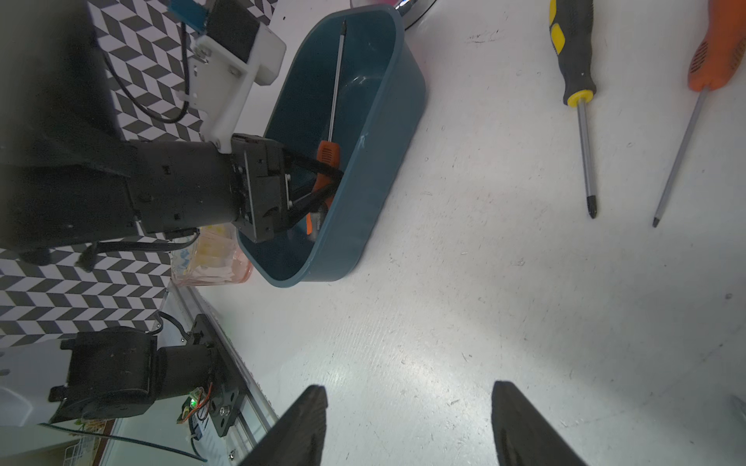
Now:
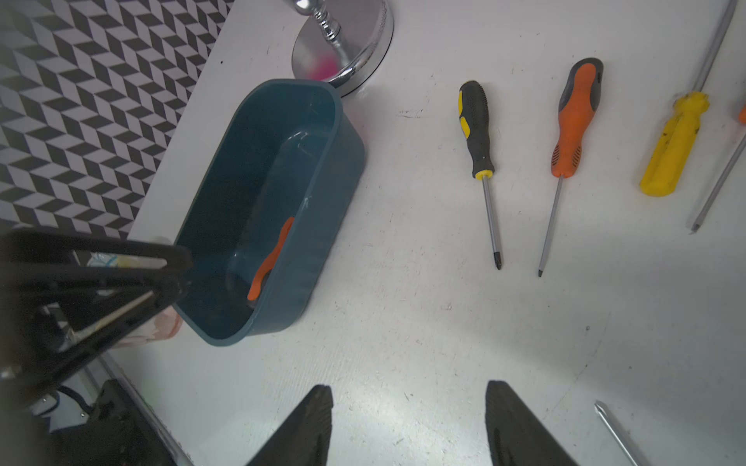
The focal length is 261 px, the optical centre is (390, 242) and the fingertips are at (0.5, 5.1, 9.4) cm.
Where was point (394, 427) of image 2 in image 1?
[449, 387]
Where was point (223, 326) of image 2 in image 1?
[283, 270]
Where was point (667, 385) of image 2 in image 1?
out of view
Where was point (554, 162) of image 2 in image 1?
[695, 67]
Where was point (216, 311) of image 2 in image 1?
[279, 258]
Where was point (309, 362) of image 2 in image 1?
[363, 312]
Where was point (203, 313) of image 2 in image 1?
[268, 259]
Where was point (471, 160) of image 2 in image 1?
[563, 82]
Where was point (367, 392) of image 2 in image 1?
[421, 348]
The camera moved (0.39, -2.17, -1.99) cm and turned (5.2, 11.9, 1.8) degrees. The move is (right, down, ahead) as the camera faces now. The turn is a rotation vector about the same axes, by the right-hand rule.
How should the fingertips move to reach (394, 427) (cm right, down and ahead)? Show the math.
Match in image 1: (449, 387)
Lens distortion: small, but non-square pixels can throw off triangulation
Estimated depth: about 20.7 cm
Right of the camera: about 0.3 cm
Down from the camera: about 13.7 cm
Offset = (right, down, depth) - fingertips = (0.3, 13.7, 20.7) - (0.5, 5.1, 9.4) = (-0.2, 8.6, 11.3) cm
If I closed now, would that point be between the fingertips? no
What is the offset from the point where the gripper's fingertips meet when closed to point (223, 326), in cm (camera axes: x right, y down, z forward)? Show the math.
Match in image 1: (283, 270)
Lens distortion: small, but non-square pixels can throw off triangulation
Estimated depth: about 24.0 cm
Right of the camera: about -15.5 cm
Down from the camera: about 7.2 cm
Offset = (right, down, depth) - fingertips = (-15.5, 7.2, 24.0) - (0.5, 5.1, 9.4) = (-16.0, 2.1, 14.6) cm
If I closed now, would that point be between the fingertips? no
